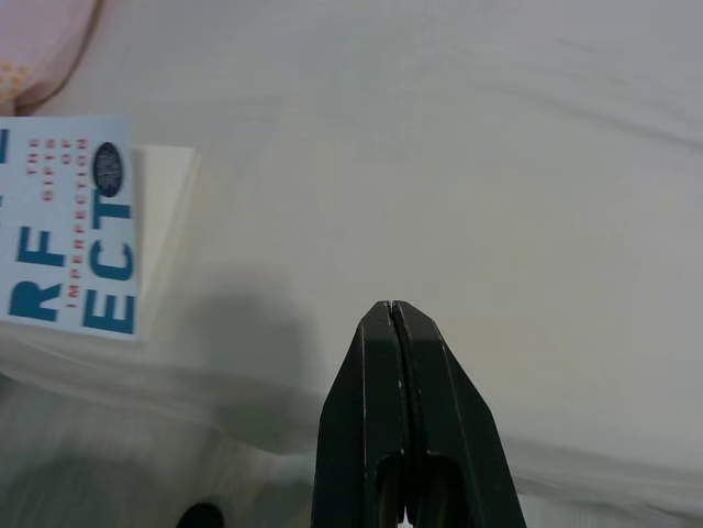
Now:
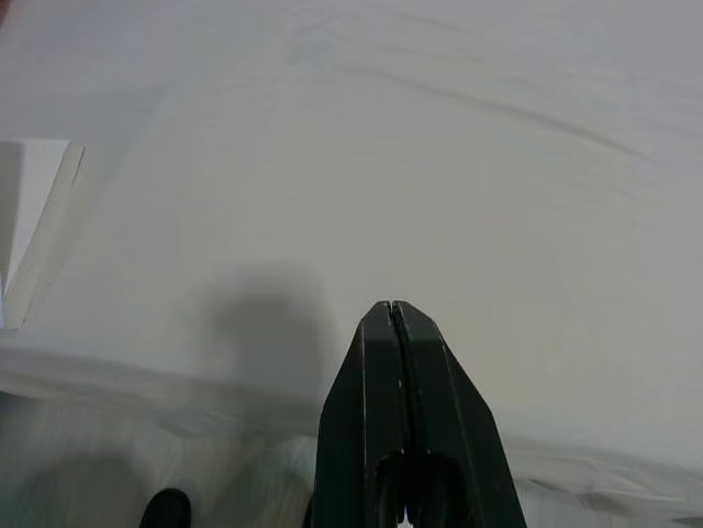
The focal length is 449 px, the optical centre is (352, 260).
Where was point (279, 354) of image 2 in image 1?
hidden
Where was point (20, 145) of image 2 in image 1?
[142, 153]
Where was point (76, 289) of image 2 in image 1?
[212, 304]
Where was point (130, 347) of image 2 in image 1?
[271, 364]
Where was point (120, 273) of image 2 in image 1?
[259, 288]
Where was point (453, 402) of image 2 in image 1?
on the gripper
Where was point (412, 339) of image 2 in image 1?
on the gripper
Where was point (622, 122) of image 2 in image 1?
out of view
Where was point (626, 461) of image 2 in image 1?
out of view
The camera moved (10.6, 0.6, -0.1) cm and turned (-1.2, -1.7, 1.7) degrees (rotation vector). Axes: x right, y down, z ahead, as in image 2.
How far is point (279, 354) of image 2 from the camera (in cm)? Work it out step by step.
In image 1: hidden, so can't triangulate
Depth: about 27.8 cm
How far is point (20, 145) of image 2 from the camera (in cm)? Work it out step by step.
In image 1: (142, 153)
Lens distortion: small
Corrected for the turn = (142, 153) rotated by (1.2, 1.7, -1.7) degrees = (154, 151)
Disparity in x = 154 - 20 = 134 px
Pixels from centre = 154 - 352 = -198 px
Depth = (focal length * move right - pixels from centre * move ahead) / disparity = (449 * 10.6 - (-198) * (-0.1)) / 134 = (4759.4 - 19.8) / 134 = 4739.6 / 134 = 35.4 cm
